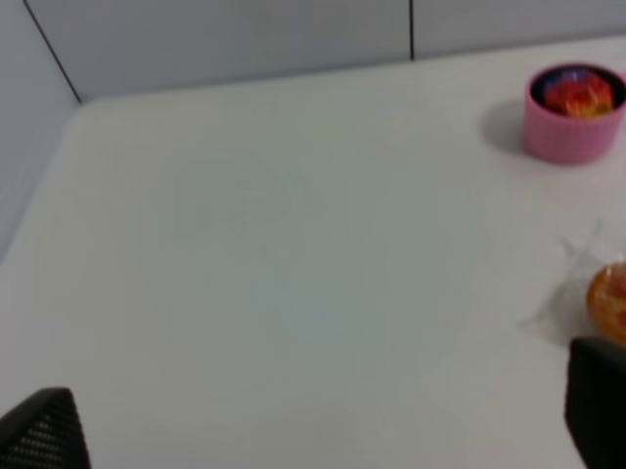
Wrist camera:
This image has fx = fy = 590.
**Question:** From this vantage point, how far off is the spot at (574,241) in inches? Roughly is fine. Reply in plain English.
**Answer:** Close to 20 in.

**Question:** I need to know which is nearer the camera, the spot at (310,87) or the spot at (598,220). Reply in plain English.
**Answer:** Going with the spot at (598,220).

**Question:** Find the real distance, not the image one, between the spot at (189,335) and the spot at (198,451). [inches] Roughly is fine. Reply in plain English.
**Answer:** That's roughly 4 in.

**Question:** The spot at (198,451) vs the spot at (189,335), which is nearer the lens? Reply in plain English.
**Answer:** The closer one is the spot at (198,451).

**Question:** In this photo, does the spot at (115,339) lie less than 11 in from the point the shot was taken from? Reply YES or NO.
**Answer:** NO

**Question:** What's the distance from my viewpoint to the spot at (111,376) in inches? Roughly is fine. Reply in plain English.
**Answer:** Somewhere near 18 in.

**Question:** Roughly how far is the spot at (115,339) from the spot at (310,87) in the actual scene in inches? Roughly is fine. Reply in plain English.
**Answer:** Close to 15 in.

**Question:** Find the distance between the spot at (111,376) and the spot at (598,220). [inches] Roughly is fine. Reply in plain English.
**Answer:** I get 16 in.

